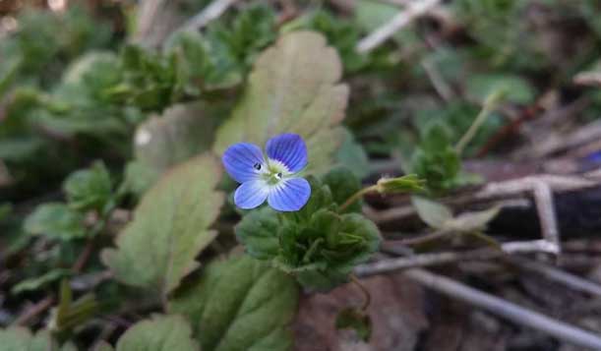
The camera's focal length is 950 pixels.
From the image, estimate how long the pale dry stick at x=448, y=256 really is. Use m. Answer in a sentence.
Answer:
End to end, the pale dry stick at x=448, y=256 spans about 0.026 m.
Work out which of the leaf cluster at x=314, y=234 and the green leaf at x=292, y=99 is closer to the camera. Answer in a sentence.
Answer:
Between the leaf cluster at x=314, y=234 and the green leaf at x=292, y=99, the lens is nearest to the leaf cluster.
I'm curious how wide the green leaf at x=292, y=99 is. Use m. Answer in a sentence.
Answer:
Width-wise, the green leaf at x=292, y=99 comes in at 0.016 m.
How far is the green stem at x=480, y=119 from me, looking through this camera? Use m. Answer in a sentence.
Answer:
The camera is separated from the green stem at x=480, y=119 by 0.137 m.
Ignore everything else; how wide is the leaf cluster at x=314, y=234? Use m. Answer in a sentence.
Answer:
The estimated width of the leaf cluster at x=314, y=234 is 0.015 m.
